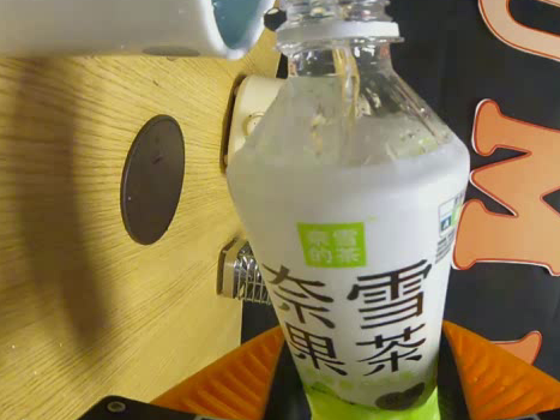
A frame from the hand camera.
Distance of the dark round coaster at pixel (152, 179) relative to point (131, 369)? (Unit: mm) My estimate is 143 millimetres.
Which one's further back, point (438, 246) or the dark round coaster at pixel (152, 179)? The dark round coaster at pixel (152, 179) is deeper.
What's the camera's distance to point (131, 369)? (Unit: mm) I'd estimate 229 millimetres.
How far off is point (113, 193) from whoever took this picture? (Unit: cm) 18.8 centimetres or so.
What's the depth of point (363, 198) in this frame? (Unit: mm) Estimated at 74 millimetres.
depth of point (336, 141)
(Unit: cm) I'd say 7.8 centimetres.
